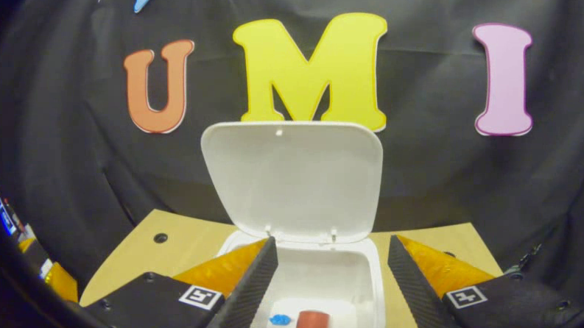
- How far back from the lens is point (398, 76)? A rough figure will do. Reply in plain English.
- Point (398, 76) has a depth from the camera of 0.42 m.
- What depth would a depth sensor at the camera report for point (200, 240)? A rough figure will do. Reply in plain English.
- Point (200, 240) sits 0.64 m from the camera.
- How far is point (319, 215) away from point (398, 76)? A rough figure will do. Reply in plain English.
- The real-world distance between point (319, 215) and point (398, 76) is approximately 0.36 m.
- Less than 0.12 m from the camera: is that where point (251, 207) is?
- Nope.
- With point (319, 215) as zero, what's the depth of point (464, 159)? A rough figure will do. Reply in plain English.
- The depth of point (464, 159) minus the depth of point (319, 215) comes out to 0.17 m.
- Order point (404, 112) and point (205, 235) by distance to the camera: which is closest? Reply in plain English.
- Between point (404, 112) and point (205, 235), the lens is nearest to point (404, 112).
- I want to know how far point (200, 240) is from point (251, 207). A rough figure will do. Reply in plain English.
- Measured point to point, point (200, 240) and point (251, 207) are 0.48 m apart.
